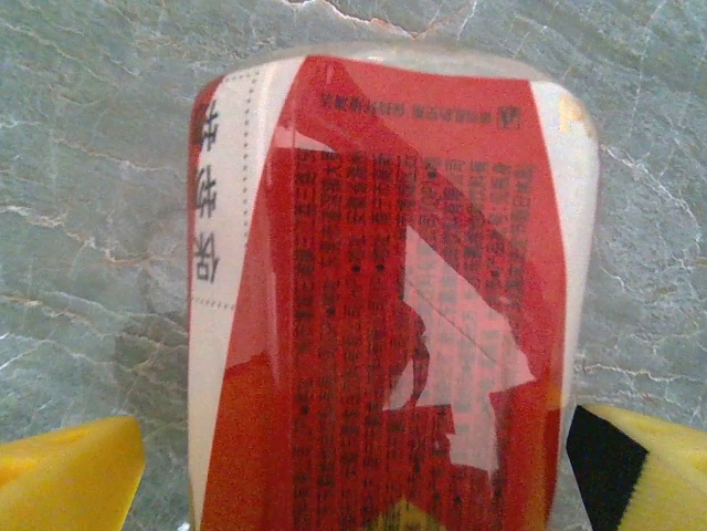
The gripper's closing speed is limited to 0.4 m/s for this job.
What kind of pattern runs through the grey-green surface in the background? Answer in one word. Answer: Veins
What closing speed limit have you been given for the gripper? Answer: The gripper's closing speed limit is 0.4 m/s.
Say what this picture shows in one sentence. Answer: It shows a shiny red and white package covered in printed text, on a grey-green stone-like surface between your yellow gripper fingers.
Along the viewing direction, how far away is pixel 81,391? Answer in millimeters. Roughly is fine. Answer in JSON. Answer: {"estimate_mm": 114}
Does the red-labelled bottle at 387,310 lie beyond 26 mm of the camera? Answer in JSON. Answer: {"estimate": true}
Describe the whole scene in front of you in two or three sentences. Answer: A rounded, glossy package with red and white printing and rows of dark Chinese-style characters is close to the camera. It is set against a grey-green, stone-like surface with pale streaks. Yellow gripper fingers show at the lower left and lower right, the right one with a black part.
